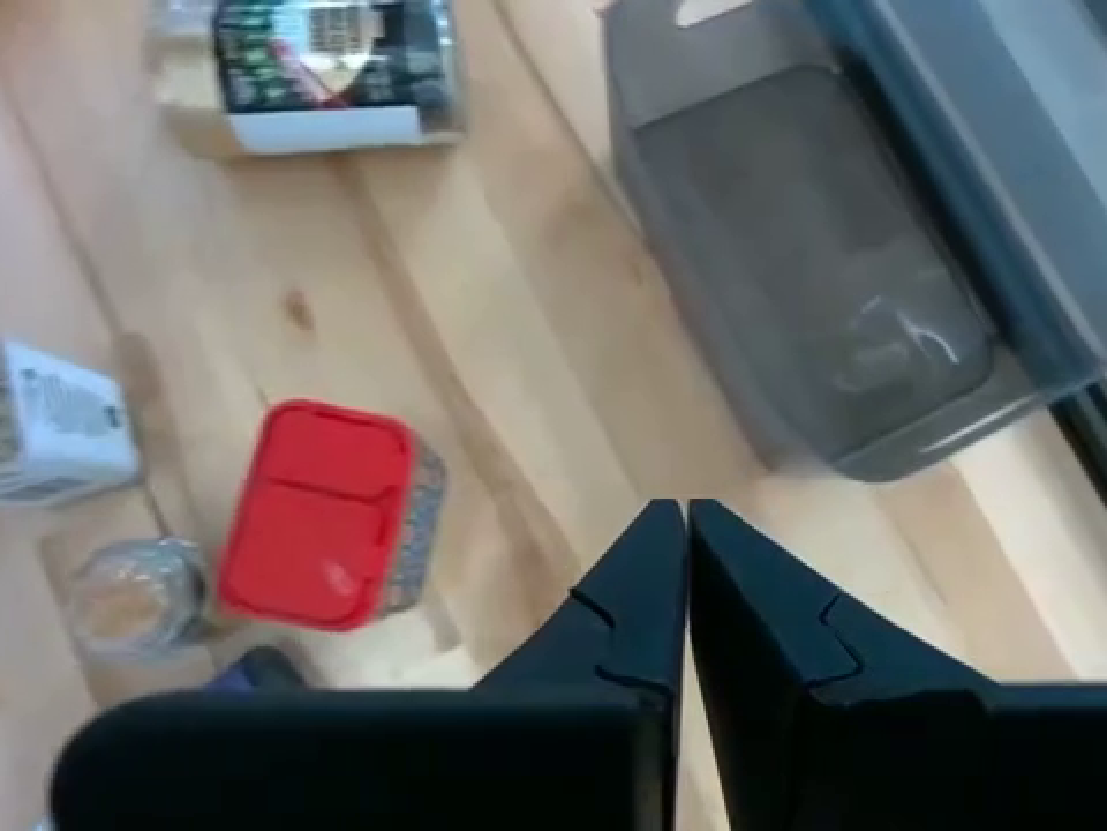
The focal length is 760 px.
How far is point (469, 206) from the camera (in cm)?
33.2
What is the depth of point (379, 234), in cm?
32.7
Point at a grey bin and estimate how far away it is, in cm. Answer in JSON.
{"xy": [912, 287], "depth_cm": 34.2}
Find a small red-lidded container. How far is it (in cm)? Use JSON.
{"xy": [326, 555], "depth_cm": 22.2}
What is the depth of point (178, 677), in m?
0.286
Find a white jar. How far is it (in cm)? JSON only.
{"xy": [14, 437], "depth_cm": 22.7}
